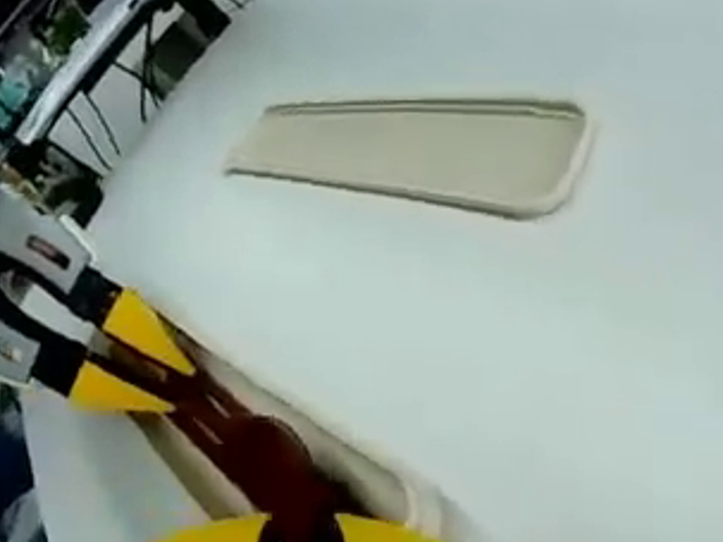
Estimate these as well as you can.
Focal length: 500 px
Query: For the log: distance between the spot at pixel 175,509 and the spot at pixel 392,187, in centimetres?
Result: They're about 17 cm apart.
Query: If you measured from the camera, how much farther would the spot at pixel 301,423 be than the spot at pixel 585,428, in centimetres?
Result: 6 cm.
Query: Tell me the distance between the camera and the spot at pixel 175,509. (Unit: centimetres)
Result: Approximately 19 cm.
